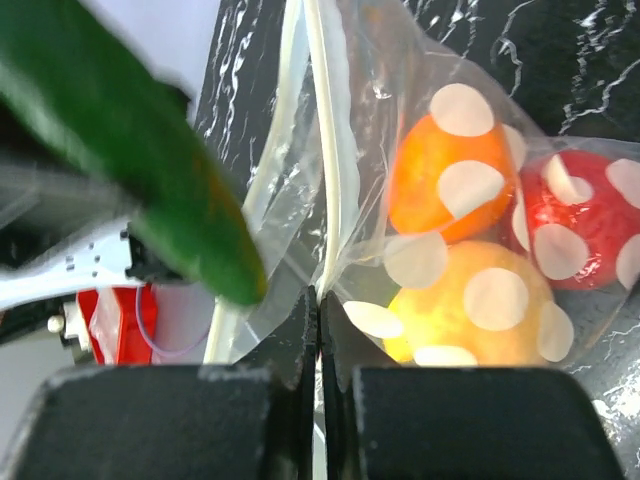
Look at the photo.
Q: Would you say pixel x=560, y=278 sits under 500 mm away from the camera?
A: Yes.
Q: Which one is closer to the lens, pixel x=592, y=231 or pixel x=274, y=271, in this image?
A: Pixel x=592, y=231.
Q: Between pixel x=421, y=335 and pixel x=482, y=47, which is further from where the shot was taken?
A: Pixel x=482, y=47.
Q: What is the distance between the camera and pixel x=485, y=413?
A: Approx. 32 mm.
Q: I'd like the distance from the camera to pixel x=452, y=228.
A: Approx. 199 mm.
